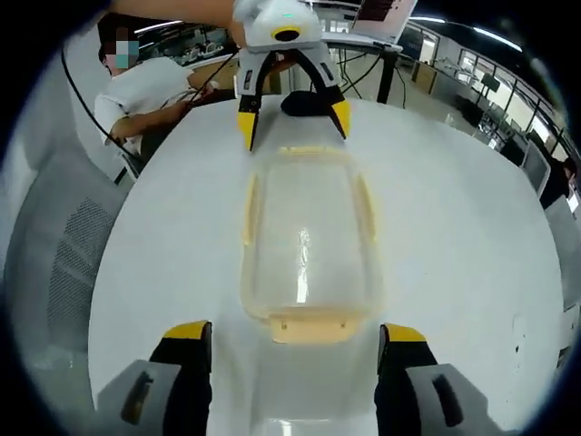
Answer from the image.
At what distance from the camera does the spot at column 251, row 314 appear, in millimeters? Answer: The spot at column 251, row 314 is at a depth of 138 millimeters.
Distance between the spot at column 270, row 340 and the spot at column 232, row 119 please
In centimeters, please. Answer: The spot at column 270, row 340 and the spot at column 232, row 119 sit about 33 centimeters from each other.
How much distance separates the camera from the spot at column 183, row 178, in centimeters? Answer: The z-distance from the camera to the spot at column 183, row 178 is 21 centimeters.
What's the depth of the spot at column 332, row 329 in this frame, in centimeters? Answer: Relative to the camera, the spot at column 332, row 329 sits at a depth of 12 centimeters.
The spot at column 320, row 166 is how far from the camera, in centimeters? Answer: The spot at column 320, row 166 appears at a camera distance of 21 centimeters.
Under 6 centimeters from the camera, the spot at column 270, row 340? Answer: Nope.
